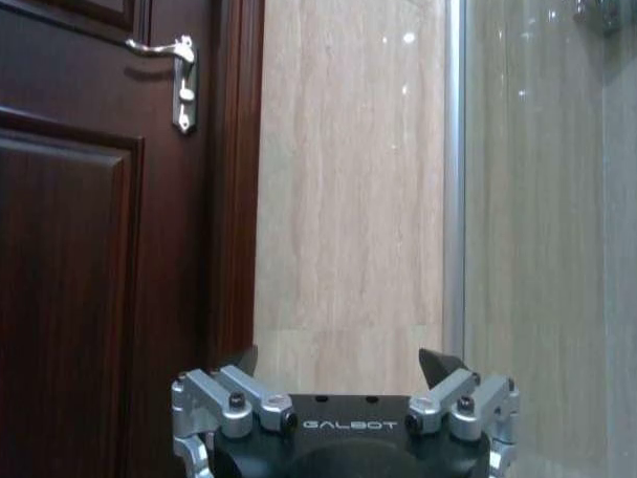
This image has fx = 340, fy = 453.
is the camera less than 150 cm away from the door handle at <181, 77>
Yes
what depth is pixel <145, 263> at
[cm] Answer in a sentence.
The depth is 62.5 cm.
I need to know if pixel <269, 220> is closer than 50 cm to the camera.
No
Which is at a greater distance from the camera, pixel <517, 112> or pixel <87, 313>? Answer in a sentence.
I'd go with pixel <517, 112>.
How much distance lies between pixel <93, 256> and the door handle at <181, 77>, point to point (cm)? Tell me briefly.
Close to 29.5 cm.
